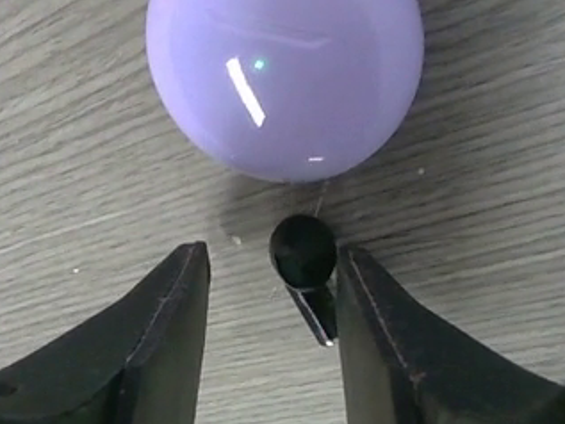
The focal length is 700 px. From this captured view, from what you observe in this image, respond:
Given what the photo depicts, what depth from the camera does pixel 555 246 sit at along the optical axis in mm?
136

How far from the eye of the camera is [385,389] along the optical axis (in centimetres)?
8.0

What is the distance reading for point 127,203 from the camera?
16.4 cm

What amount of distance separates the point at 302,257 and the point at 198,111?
0.133 feet

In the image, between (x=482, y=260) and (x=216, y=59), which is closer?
(x=216, y=59)

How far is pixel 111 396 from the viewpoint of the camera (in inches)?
2.92

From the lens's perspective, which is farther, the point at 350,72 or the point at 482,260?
the point at 482,260

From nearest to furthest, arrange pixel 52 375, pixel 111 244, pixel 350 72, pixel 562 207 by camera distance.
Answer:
pixel 52 375, pixel 350 72, pixel 562 207, pixel 111 244

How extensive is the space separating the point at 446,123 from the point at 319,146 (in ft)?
0.092

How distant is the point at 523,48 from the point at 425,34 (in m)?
0.017

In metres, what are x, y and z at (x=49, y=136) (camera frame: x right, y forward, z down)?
(-0.055, 0.163, -0.018)

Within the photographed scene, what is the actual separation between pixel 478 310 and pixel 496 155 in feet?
0.116

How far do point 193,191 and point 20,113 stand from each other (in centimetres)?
4.6

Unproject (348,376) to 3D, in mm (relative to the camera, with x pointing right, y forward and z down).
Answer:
(11, 117, 27)

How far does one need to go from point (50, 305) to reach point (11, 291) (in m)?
0.012

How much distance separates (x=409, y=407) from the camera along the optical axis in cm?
6.6

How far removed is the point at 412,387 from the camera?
75 mm

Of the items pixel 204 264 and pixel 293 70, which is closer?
pixel 293 70

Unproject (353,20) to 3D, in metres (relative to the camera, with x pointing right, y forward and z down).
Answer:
(0.011, 0.107, -0.030)

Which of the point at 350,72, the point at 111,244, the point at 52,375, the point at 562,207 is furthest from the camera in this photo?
the point at 111,244

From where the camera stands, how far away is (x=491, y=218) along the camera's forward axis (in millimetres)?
137

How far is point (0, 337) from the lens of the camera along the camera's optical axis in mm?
201

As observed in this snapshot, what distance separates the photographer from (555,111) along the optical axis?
124 mm
